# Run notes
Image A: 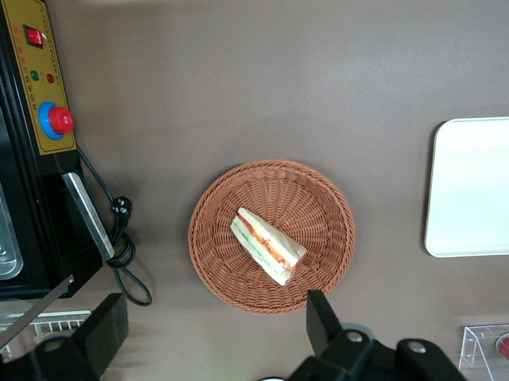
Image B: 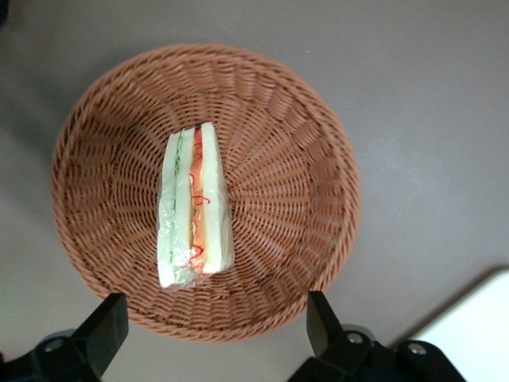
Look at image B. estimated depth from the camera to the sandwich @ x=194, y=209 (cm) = 24.8
